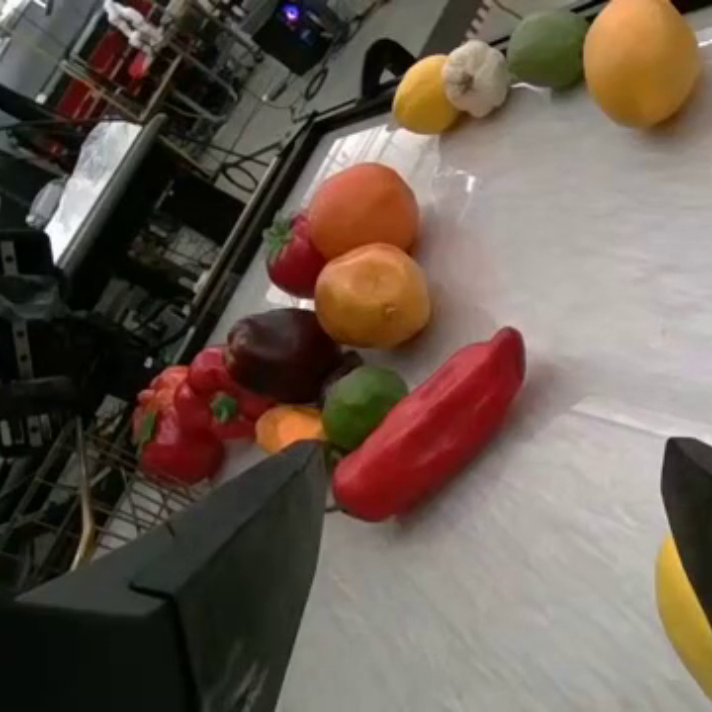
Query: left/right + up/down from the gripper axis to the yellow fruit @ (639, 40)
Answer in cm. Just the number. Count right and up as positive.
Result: 8.1, 9.1
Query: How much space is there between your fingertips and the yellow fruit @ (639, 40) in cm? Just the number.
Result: 25.7
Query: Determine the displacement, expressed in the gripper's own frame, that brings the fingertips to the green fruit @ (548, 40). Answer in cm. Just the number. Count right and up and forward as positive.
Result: 5.5, 10.2, 32.5
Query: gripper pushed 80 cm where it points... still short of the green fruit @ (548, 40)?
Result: No.
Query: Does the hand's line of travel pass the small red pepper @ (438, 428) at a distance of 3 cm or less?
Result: No.
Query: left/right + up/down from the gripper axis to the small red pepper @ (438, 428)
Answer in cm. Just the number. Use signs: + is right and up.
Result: -1.1, -8.0
